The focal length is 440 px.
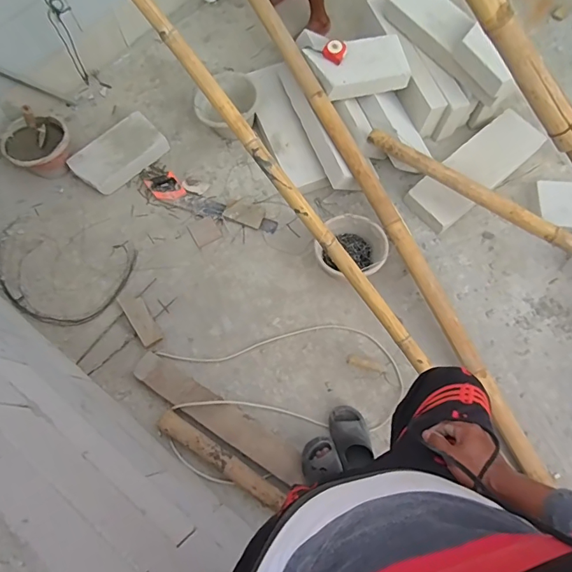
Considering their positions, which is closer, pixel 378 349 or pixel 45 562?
pixel 45 562

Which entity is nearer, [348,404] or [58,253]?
[348,404]

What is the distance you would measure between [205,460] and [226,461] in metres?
0.07

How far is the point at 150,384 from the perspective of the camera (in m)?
1.41

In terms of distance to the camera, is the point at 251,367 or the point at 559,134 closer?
the point at 559,134

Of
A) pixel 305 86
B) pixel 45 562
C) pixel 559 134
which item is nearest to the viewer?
pixel 45 562

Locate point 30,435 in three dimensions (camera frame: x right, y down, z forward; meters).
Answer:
(-0.445, 0.261, 0.764)

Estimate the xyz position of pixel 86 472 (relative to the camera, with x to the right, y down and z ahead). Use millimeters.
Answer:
(-367, 342, 805)

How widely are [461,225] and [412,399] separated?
38.47 inches

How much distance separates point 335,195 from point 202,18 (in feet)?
3.51

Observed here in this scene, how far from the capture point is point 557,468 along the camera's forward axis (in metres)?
1.34

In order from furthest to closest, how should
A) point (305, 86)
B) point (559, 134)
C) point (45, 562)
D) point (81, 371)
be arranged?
point (305, 86) > point (81, 371) > point (559, 134) > point (45, 562)

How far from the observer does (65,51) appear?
5.468 feet

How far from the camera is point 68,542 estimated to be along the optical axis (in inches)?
22.45

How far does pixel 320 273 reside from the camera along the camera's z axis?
1592 millimetres

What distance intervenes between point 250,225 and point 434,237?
0.69 meters

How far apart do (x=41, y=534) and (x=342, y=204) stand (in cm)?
140.5

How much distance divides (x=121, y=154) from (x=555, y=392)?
5.678 ft

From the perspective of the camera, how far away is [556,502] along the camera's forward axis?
49.6 centimetres

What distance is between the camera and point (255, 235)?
164.0 cm

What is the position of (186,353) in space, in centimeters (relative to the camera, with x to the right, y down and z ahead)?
(-33.9, 23.1, 149.0)

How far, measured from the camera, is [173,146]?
1.74 m

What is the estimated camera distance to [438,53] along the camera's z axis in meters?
1.60
